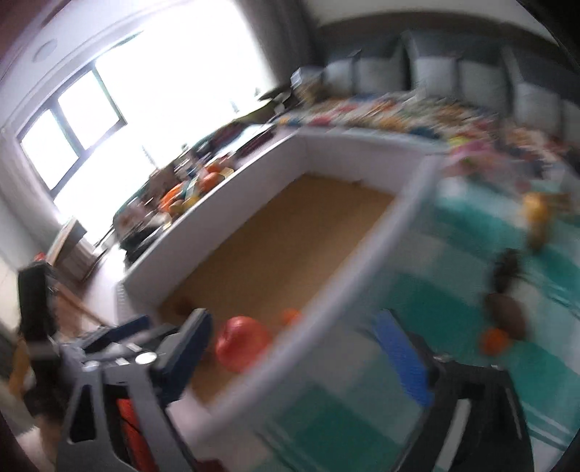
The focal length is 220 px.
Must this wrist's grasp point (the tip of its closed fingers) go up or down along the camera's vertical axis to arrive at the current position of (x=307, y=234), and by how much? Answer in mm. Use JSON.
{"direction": "up", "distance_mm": 60}

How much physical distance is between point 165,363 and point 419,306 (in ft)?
0.81

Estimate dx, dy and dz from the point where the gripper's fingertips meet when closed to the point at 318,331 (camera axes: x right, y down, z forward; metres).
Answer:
(0.017, 0.023, 0.026)

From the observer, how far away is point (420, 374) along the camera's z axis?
6.6 cm

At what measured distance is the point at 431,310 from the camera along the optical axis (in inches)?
8.39

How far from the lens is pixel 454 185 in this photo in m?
0.31

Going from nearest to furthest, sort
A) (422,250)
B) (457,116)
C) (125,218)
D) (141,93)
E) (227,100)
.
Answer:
1. (422,250)
2. (457,116)
3. (125,218)
4. (141,93)
5. (227,100)

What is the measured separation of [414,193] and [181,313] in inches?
14.89

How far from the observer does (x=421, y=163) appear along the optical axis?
0.877ft

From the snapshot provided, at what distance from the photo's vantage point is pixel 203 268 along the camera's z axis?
0.39m

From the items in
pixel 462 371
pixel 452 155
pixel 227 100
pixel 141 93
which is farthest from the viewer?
pixel 227 100

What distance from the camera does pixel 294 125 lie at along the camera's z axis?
3.514 feet

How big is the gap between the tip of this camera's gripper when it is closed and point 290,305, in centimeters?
15.6

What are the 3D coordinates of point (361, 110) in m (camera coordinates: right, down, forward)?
(0.327, -0.660, 0.884)

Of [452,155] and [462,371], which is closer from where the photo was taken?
[462,371]

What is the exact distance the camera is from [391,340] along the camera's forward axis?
3.66 inches

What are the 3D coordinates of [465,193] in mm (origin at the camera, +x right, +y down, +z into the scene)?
(298, -97, 294)

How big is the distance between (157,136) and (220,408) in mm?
3083

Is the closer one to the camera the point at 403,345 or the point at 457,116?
the point at 403,345

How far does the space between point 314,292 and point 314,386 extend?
0.386 ft

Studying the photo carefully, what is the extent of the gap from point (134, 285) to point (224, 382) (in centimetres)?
24.3

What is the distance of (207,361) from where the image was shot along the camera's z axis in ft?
0.86

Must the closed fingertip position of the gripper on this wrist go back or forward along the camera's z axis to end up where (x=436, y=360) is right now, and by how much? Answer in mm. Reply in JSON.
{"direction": "back", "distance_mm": 62}

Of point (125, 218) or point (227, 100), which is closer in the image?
point (125, 218)

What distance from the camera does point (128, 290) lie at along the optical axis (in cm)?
32.0

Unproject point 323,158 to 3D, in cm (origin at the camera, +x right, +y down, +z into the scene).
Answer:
(6.0, -18.3, 42.1)

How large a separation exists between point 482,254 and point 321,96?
53.96 inches
